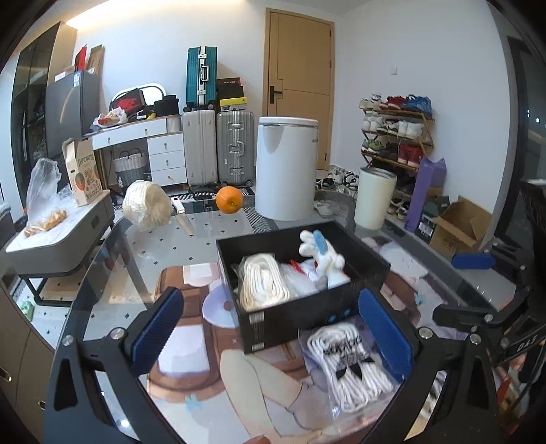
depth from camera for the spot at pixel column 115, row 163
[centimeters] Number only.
157.0
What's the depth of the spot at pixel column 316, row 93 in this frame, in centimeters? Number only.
220.1
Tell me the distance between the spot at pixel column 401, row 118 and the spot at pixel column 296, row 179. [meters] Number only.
1.541
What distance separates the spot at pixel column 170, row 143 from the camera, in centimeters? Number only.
162.4
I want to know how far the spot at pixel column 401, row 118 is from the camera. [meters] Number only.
1.301
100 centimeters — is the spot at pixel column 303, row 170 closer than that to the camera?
yes
